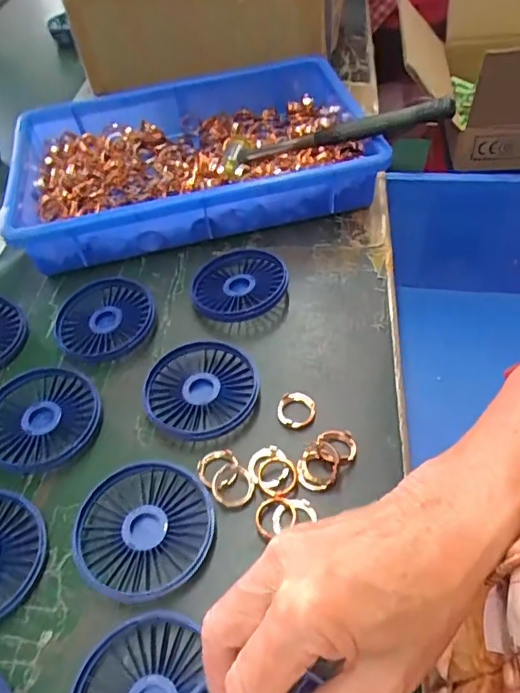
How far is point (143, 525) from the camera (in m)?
0.335
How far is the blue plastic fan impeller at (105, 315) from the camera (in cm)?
46.5
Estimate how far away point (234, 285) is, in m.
0.467
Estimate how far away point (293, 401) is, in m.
0.389
